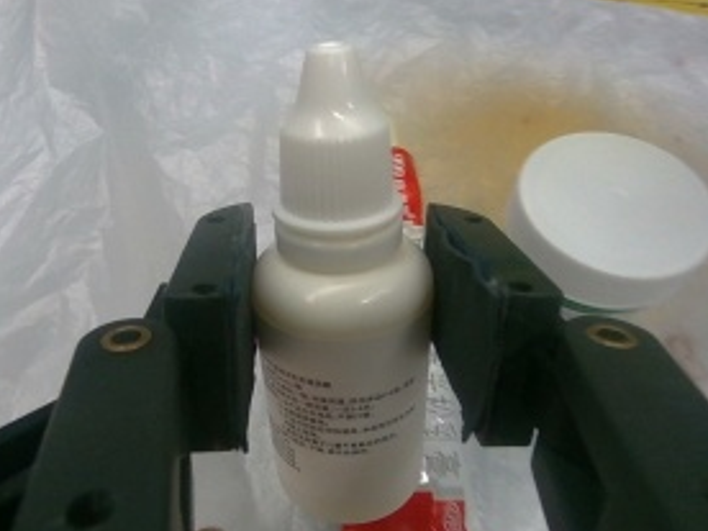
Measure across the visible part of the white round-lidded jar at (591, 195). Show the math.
True size ≈ 4.0 cm
Edges: (542, 146), (680, 283)
Apparent size = √((680 - 542)² + (283 - 146)²) = 194 px
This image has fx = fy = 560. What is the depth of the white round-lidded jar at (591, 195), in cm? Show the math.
Distance = focal length × true size / apparent size = 560 × 4.0 / 194 = 11.5 cm
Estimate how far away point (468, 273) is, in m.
0.085
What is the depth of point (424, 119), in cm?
20.2
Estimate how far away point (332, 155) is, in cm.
8.6
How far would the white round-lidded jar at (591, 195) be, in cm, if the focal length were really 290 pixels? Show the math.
Distance = focal length × true size / apparent size = 290 × 4.0 / 194 = 6.0 cm
